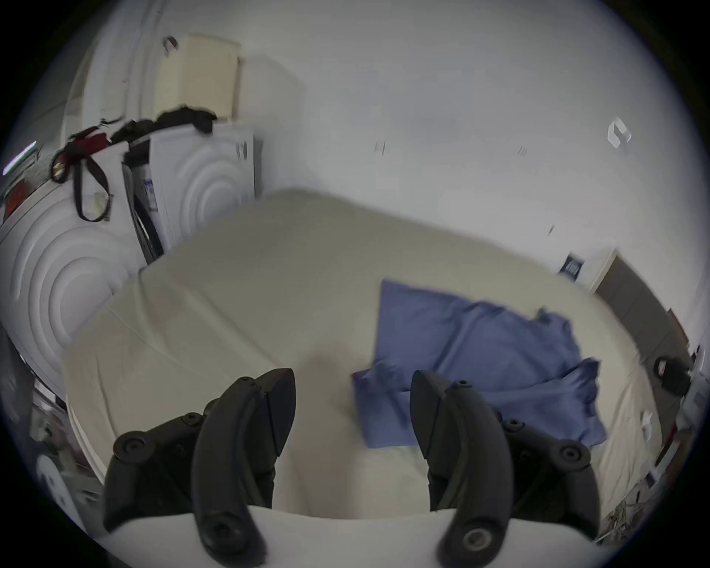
- the depth at pixel (454, 153) (centimetres)? Leave out the unit.
= 74
- Camera-wise, pixel (288, 249) or pixel (400, 162), which is closer?
= pixel (288, 249)
- What's the length of the vector from pixel (400, 162) to pixel (488, 363) (centimetres)? Leave out the unit.
= 86
- Depth of pixel (369, 190) from the viewer (centimetres)? Leave out the unit.
= 94
